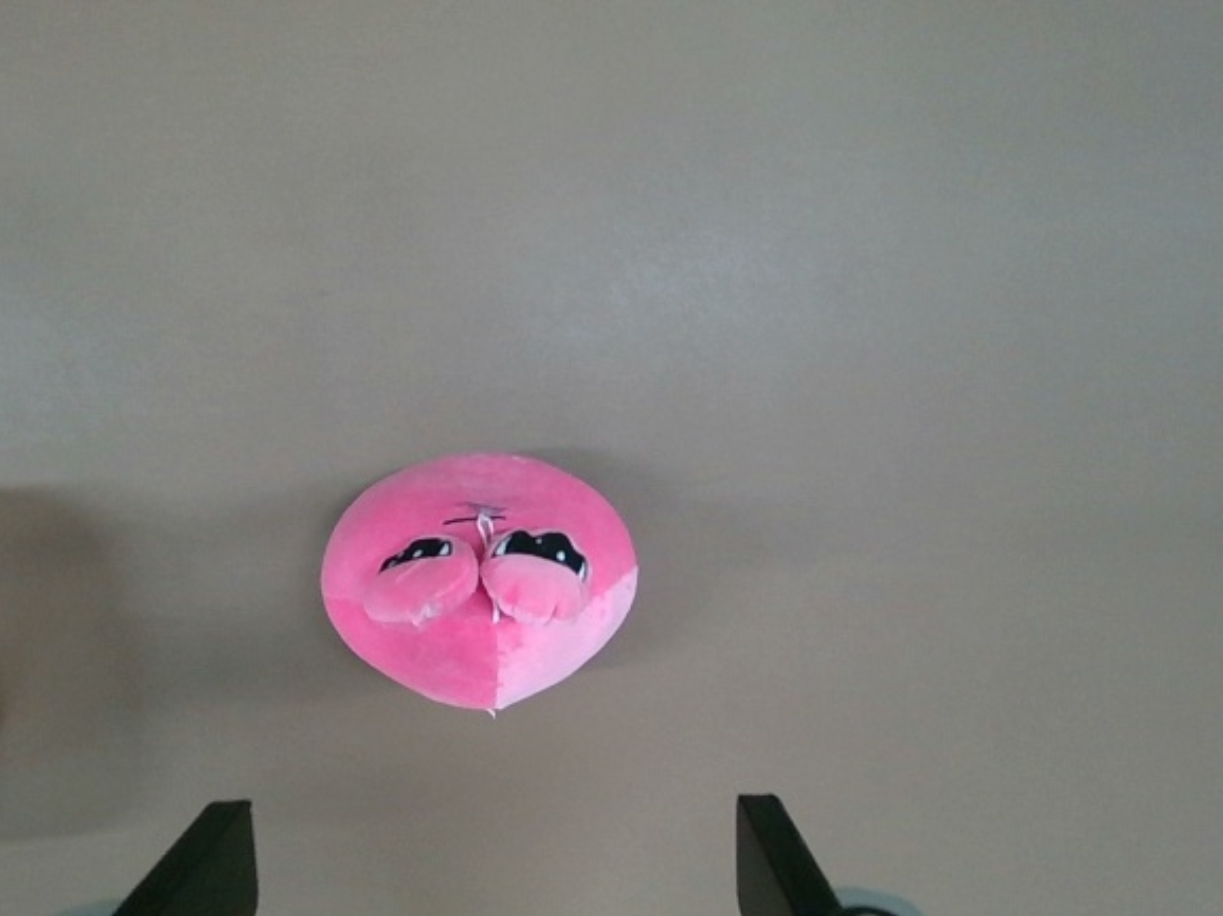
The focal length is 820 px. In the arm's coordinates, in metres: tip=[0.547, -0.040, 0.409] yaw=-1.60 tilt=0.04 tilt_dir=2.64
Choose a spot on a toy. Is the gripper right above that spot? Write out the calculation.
Toy: at (485, 582)
Spot straight below the gripper: (532, 563)
Error right in the picture ≈ -0.023 m
Error up in the picture ≈ -0.012 m
Picture right, in the arm's axes = (cos(yaw), sin(yaw)) = (cos(-1.60), sin(-1.60)) = (-0.029, -1.000)
Picture up, in the arm's axes = (-sin(yaw), cos(yaw)) = (1.000, -0.029)
Move = error right * picture right + error up * picture up = -0.023 * (-0.029, -1.000) + (-0.012) * (1.000, -0.029) = (-0.011, 0.023) m
Goal = tip + move = (0.547, -0.040) + (-0.011, 0.023) = (0.536, -0.017) m
Length of the move = sqrt((-0.011)^2 + 0.023^2) = 0.025 m
Lined up (within 0.02 m)? 0.025 >= 0.02, so no
